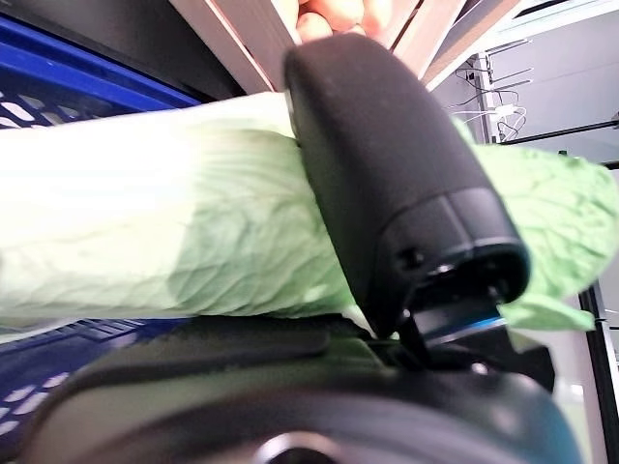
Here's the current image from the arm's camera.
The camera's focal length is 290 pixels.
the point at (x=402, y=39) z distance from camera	15.5 in.
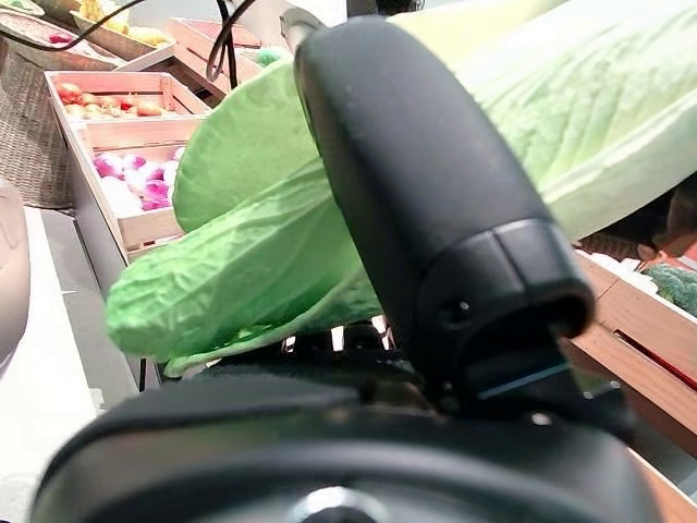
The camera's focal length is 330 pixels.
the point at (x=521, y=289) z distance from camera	2.0 in.
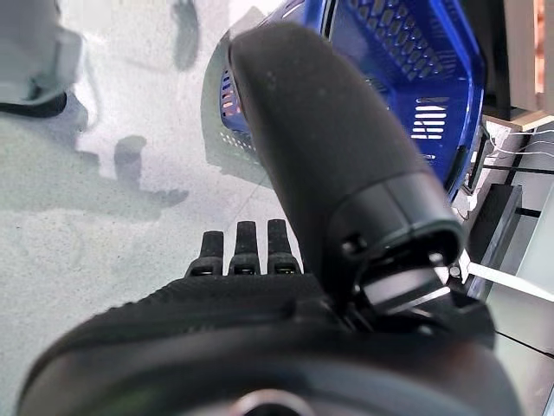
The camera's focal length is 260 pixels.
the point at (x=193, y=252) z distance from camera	22.6 in.
